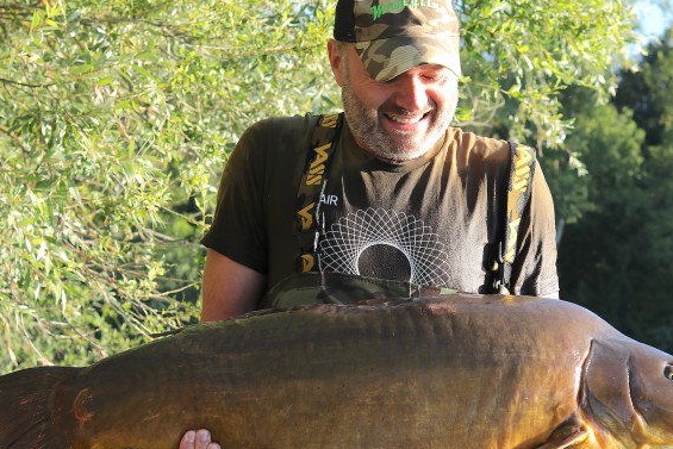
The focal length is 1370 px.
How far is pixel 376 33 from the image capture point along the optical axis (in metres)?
3.70

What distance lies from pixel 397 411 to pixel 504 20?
564 cm

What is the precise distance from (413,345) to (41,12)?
135 inches

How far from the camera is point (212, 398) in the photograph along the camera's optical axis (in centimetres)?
338

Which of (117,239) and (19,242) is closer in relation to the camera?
(19,242)

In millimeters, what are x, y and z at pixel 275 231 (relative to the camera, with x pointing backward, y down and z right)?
(-3879, 20, -172)

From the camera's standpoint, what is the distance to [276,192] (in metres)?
3.88

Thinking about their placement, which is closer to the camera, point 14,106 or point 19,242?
point 19,242

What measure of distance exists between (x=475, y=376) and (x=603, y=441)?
34cm

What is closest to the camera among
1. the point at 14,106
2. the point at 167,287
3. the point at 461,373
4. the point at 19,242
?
the point at 461,373

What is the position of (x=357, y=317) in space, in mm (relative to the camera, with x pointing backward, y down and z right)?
(-3425, 233, 54)

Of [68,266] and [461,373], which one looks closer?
[461,373]

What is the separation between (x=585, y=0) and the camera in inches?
342

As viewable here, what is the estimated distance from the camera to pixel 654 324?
142ft

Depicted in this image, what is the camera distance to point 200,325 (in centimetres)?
353

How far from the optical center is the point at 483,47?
871cm

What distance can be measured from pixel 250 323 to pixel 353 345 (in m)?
0.29

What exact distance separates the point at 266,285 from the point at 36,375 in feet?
2.44

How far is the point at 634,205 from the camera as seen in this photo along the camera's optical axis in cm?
4128

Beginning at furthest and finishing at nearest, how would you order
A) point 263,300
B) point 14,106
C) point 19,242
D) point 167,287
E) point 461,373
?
point 167,287 → point 14,106 → point 19,242 → point 263,300 → point 461,373

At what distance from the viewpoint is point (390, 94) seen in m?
3.71

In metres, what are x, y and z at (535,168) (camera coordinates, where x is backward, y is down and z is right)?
(-3.93, -0.16, 0.57)

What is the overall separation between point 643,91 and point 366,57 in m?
43.0
